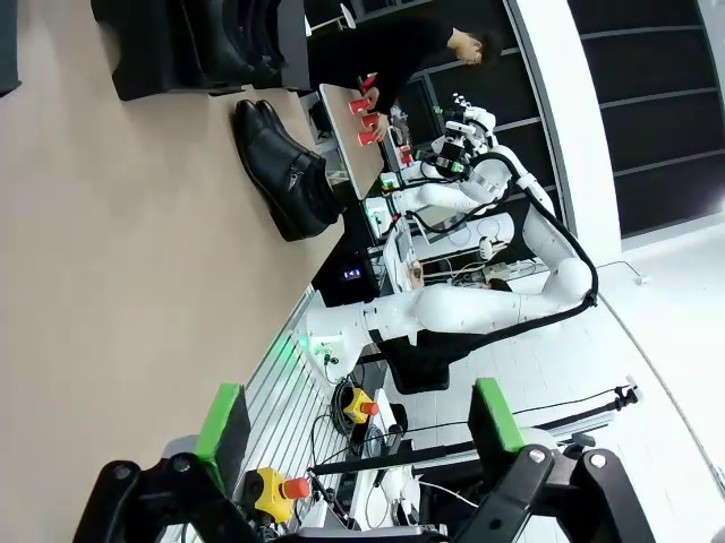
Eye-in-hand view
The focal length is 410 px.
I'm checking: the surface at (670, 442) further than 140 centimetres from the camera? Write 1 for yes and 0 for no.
1
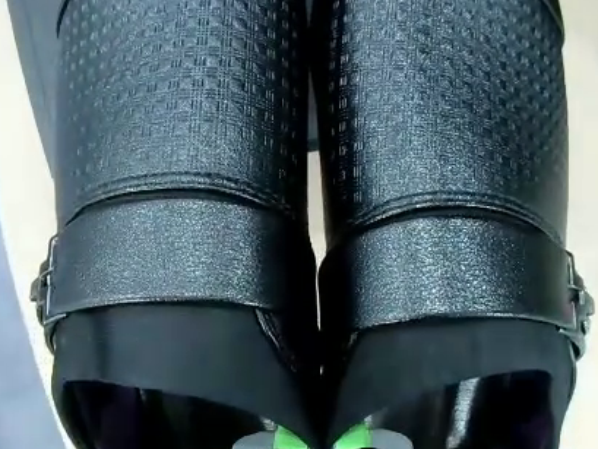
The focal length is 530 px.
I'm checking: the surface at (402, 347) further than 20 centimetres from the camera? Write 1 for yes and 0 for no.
0
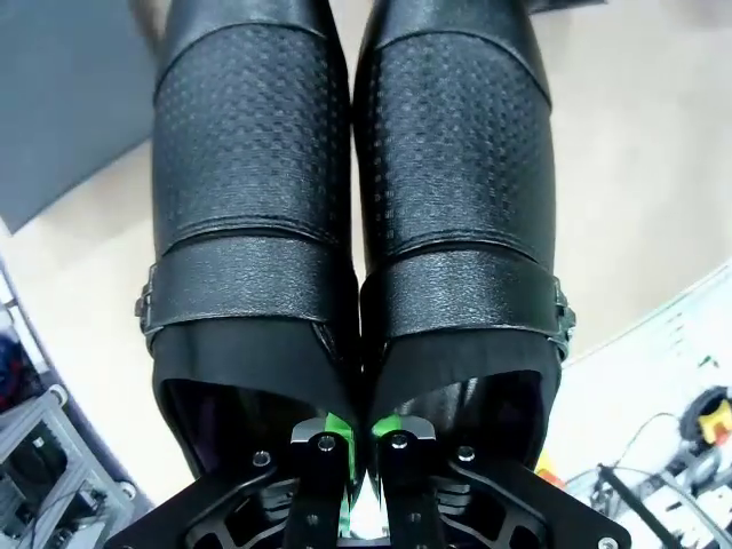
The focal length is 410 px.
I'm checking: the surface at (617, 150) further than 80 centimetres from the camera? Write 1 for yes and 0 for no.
0
